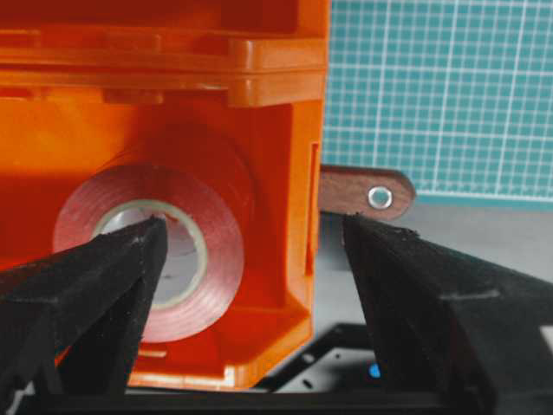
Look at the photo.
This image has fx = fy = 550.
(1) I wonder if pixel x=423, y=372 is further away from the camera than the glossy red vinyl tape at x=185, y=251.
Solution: no
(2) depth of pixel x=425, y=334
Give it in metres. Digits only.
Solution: 0.109
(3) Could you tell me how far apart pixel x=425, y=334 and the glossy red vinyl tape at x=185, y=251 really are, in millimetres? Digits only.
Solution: 93
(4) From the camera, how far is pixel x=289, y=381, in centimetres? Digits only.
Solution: 51.5
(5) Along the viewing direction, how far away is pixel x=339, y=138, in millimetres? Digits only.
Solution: 450
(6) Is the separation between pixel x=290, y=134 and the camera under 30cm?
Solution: yes
